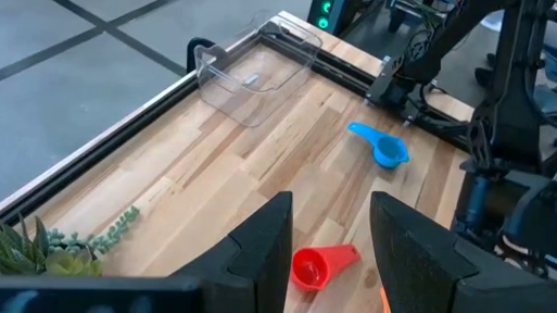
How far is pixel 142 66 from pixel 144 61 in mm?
49

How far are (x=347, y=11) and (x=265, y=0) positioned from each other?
0.79 metres

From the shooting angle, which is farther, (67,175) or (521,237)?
(67,175)

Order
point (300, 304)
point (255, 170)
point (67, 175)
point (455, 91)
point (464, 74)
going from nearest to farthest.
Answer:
point (300, 304)
point (67, 175)
point (255, 170)
point (455, 91)
point (464, 74)

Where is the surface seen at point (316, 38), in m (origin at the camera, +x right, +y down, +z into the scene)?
(0.101, -0.313, 0.919)

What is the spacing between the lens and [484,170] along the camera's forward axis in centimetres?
40.2

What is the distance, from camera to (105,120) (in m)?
1.71

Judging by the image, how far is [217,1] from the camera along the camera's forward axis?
2588 mm

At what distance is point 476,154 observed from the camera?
1.372 ft

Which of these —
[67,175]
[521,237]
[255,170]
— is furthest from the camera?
[255,170]

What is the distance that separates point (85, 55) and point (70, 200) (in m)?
1.72

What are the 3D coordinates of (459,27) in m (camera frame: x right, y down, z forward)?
(0.311, -0.221, 0.573)

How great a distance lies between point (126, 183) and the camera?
1.907 feet

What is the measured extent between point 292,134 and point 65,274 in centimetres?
44.2

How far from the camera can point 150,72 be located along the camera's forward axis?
1976 mm

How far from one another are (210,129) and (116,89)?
138.9 centimetres

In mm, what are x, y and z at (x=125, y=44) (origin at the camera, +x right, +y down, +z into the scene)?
(-889, -657, 2092)

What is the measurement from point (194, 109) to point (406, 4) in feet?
7.35

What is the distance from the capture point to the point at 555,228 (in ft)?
1.14

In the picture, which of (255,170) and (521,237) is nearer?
(521,237)

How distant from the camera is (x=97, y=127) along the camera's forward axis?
66.07 inches

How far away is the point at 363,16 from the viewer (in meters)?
2.57

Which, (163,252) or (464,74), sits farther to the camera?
(464,74)
